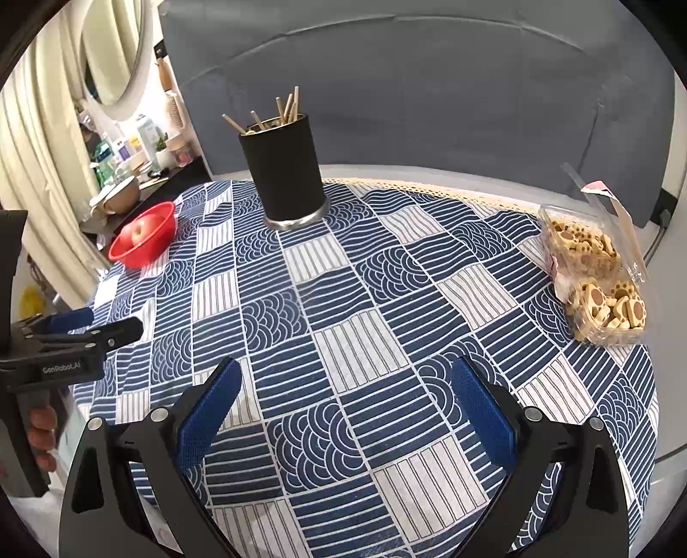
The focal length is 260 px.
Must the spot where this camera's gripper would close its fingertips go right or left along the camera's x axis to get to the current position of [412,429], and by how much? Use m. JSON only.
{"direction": "right", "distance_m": 0.056}

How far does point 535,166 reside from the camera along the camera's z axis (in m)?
0.354

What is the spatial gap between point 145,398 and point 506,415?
1.151 feet

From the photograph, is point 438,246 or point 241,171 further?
point 241,171

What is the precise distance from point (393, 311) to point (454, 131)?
0.353 metres

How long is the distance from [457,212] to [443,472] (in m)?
0.351

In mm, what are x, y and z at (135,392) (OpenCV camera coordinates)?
(-263, 134, 239)

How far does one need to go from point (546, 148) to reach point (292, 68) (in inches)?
19.59

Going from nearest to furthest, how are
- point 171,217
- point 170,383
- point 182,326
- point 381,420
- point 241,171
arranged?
point 381,420 < point 170,383 < point 182,326 < point 171,217 < point 241,171

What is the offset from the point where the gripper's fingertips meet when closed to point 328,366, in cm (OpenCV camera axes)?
(-1.5, 3.9, 11.4)

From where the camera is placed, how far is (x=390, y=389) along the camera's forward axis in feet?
0.719

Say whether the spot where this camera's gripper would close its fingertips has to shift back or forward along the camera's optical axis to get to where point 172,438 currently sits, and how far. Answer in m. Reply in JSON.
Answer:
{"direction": "back", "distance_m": 0.070}

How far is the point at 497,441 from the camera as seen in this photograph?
6.4 centimetres

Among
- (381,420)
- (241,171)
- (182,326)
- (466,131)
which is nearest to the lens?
(381,420)

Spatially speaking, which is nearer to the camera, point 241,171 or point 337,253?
point 337,253

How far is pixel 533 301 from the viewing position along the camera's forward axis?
0.248 metres

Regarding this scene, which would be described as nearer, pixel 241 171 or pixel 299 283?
pixel 299 283

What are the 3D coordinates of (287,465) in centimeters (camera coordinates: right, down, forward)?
(-4.7, 15.1, 18.5)

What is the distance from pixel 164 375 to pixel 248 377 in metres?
0.123

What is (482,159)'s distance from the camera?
0.398 m

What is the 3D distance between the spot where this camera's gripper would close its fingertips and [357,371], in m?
0.115

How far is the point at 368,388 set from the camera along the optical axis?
0.223 meters

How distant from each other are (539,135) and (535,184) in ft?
0.339

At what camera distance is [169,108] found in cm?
49.1

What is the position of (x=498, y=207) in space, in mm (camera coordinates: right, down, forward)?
(257, -132, 370)

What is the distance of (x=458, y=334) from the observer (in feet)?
0.791

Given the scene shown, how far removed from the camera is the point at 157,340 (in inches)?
11.56
